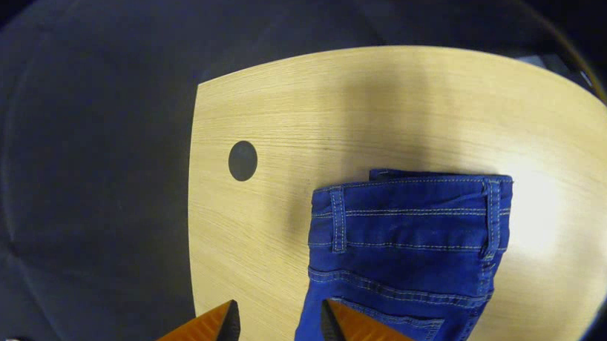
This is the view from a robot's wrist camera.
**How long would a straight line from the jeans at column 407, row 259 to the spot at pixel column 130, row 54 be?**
0.410 m.

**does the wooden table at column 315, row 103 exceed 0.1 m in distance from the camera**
Yes.

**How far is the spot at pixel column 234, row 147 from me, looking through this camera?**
0.296 m.

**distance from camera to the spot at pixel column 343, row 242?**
0.208 m.

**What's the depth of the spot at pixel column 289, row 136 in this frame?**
0.251 m.

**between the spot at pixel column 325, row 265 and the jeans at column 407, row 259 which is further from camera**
The spot at pixel column 325, row 265.

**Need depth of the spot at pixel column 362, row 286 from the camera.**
0.188 m.

